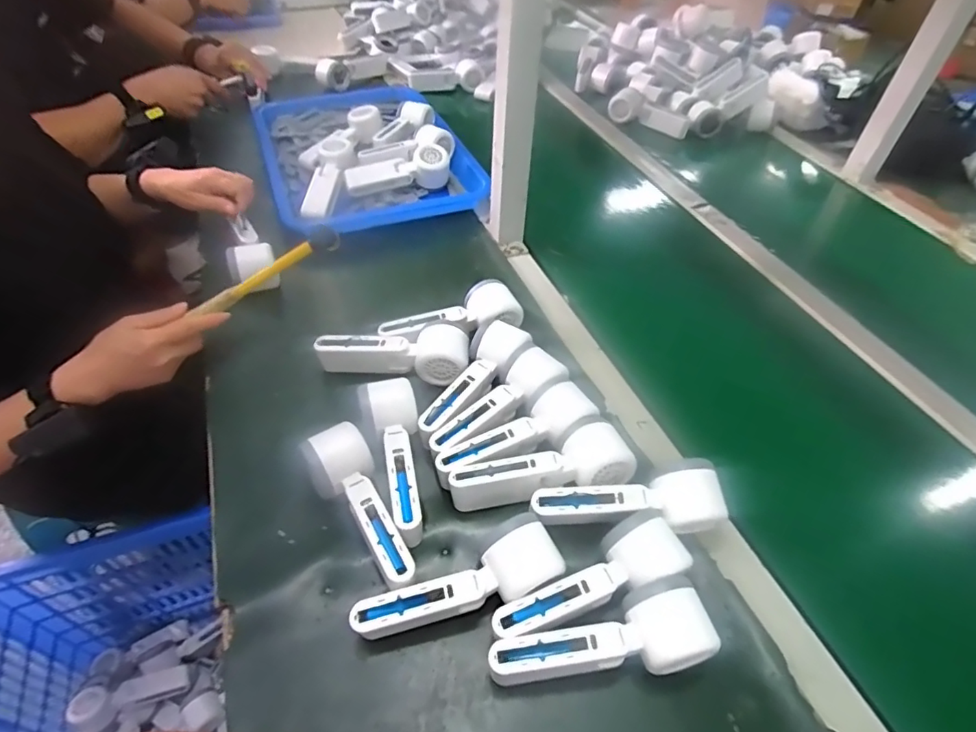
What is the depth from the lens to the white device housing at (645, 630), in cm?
40.4
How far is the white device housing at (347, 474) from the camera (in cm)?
47.9
